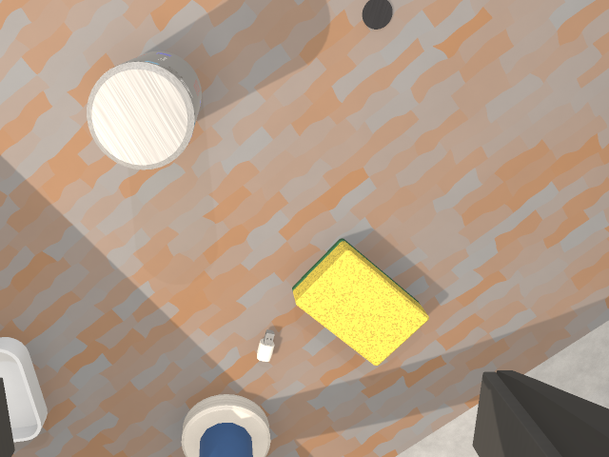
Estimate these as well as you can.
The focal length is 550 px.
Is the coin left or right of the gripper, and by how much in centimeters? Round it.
11 right

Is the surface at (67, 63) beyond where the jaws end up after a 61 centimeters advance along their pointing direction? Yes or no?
no

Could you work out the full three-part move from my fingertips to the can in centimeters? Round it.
6 left, 3 up and 25 forward

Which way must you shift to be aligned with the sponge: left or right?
right

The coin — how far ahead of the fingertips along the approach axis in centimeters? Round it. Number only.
37

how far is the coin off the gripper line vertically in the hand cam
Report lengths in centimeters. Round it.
9 up

